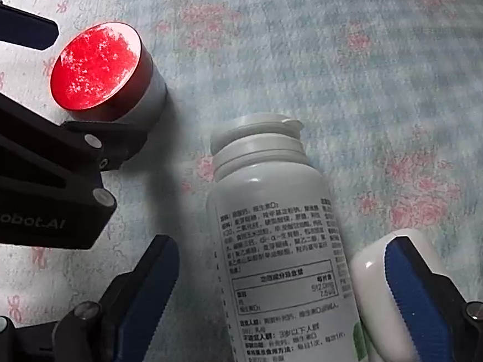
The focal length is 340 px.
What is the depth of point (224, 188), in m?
0.120
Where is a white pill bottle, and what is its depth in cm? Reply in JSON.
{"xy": [280, 261], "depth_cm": 10.5}
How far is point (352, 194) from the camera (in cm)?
15.7
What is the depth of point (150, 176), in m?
0.161
